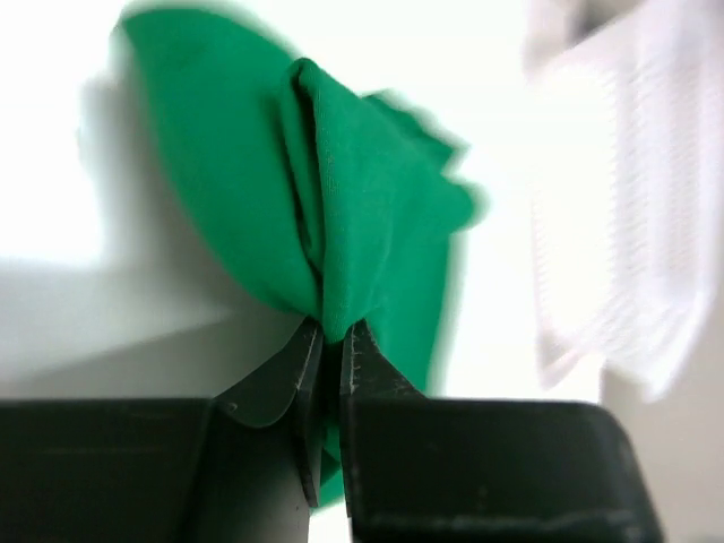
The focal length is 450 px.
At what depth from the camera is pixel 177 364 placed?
0.661 ft

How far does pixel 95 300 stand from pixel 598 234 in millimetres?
434

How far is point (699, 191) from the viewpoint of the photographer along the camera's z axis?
0.456 m

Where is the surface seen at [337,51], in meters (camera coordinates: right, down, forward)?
(-0.009, -0.127, 0.251)

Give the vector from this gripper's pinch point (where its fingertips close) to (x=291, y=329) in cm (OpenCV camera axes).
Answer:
(-2.8, 1.3, 9.3)

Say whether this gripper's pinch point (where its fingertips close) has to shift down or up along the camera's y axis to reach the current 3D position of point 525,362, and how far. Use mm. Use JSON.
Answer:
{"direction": "down", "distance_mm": 71}

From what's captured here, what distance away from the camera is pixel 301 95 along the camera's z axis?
0.159 meters

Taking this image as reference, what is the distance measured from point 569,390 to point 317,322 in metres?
0.508

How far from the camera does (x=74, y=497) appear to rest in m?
0.029

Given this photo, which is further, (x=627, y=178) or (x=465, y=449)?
(x=627, y=178)

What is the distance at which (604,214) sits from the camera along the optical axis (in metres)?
0.428

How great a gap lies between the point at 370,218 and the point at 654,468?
711 millimetres

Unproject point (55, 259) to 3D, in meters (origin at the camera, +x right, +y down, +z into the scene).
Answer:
(-0.113, -0.006, 0.166)

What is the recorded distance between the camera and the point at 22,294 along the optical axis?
16.0cm

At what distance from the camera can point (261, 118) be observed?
16.4 centimetres

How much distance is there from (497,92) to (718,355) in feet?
1.566

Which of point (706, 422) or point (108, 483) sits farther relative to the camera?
point (706, 422)

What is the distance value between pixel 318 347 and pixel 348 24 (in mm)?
217

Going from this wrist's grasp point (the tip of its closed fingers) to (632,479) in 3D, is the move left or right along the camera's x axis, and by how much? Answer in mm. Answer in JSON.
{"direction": "right", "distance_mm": 24}

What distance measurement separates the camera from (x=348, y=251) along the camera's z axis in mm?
146

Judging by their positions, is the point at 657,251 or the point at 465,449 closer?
the point at 465,449

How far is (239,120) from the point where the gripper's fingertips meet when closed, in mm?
82

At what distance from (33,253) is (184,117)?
0.075 m

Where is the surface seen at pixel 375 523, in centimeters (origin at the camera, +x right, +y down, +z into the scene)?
(0.1, 1.6, 2.8)

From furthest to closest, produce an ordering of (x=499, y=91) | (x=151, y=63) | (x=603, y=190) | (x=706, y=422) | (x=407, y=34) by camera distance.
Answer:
(x=706, y=422) > (x=603, y=190) > (x=499, y=91) > (x=407, y=34) > (x=151, y=63)

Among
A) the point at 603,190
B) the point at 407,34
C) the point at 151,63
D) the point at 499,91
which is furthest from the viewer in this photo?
the point at 603,190

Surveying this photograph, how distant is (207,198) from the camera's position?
0.515ft
